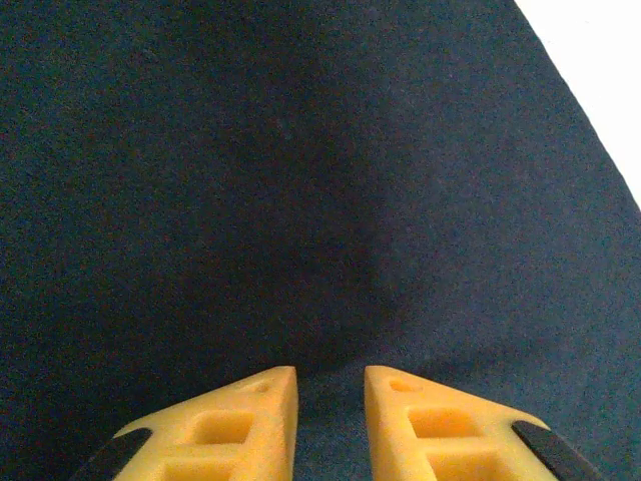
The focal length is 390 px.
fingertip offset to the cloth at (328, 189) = Left 1 mm, up 40 mm, forward 27 mm
